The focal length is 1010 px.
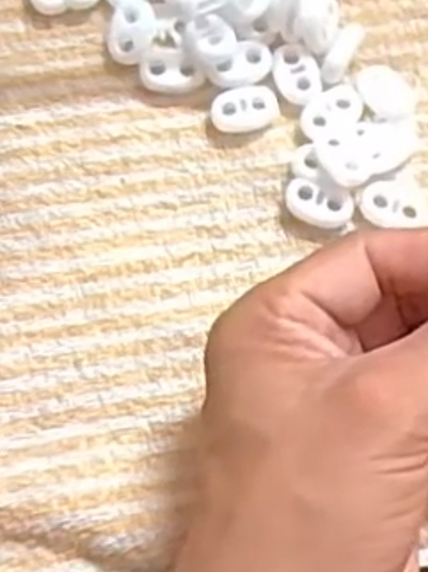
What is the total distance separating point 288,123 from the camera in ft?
1.10

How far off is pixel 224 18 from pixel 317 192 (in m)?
0.07

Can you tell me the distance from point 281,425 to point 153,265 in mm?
97

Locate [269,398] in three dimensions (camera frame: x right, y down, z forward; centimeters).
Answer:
(1.4, 2.8, 25.5)

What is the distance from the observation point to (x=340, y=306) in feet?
0.90

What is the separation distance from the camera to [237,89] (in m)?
0.34

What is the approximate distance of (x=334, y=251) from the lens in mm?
278

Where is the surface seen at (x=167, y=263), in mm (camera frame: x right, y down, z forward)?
(-15, -7, 330)

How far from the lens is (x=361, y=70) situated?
0.34 m

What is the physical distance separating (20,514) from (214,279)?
90 millimetres

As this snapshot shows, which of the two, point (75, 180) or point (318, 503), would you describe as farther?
point (75, 180)

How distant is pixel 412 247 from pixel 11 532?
0.474 ft

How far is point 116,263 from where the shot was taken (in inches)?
12.98

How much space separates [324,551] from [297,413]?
0.108 ft

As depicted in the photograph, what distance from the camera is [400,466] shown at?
240 millimetres

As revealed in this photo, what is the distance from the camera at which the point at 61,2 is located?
34.4 centimetres

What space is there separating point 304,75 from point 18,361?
131 mm

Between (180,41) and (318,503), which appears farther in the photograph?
(180,41)

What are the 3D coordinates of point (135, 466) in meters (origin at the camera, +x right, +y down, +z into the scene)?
(-0.023, 0.054, 0.315)

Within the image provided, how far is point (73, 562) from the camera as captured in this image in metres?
0.31
